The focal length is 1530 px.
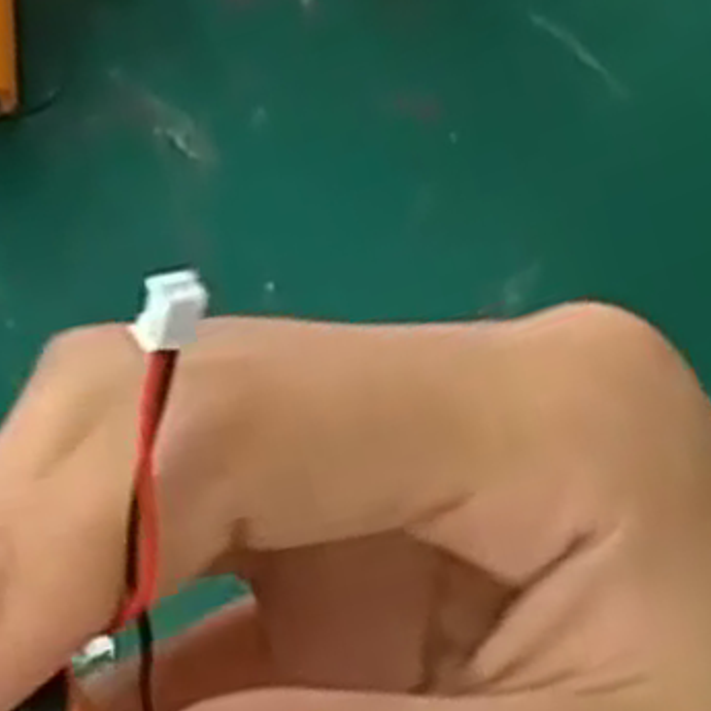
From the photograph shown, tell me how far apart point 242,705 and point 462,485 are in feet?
0.099

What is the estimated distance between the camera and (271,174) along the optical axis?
1.041 feet

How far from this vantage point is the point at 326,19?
333 millimetres

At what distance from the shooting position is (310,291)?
0.306 m

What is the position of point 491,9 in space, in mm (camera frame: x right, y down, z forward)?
(29, -74, 334)

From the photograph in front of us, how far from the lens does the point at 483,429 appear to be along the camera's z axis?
0.446 ft

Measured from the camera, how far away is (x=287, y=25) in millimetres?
333

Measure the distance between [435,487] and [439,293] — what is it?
172 millimetres

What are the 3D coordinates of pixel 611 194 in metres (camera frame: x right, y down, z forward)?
(0.052, -0.033, 0.319)

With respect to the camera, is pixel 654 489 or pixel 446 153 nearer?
pixel 654 489

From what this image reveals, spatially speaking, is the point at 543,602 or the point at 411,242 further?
the point at 411,242

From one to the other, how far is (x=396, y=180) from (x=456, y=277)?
2.5 centimetres

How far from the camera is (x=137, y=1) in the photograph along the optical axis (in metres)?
0.333

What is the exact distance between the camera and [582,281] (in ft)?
1.017

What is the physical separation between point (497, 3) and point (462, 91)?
0.077 feet

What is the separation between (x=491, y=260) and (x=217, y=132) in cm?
6.4

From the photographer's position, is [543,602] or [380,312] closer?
[543,602]

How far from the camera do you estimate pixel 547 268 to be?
310 millimetres

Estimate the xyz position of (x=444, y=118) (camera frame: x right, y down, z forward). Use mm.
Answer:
(18, -49, 323)

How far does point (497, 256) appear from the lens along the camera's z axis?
31.0 centimetres
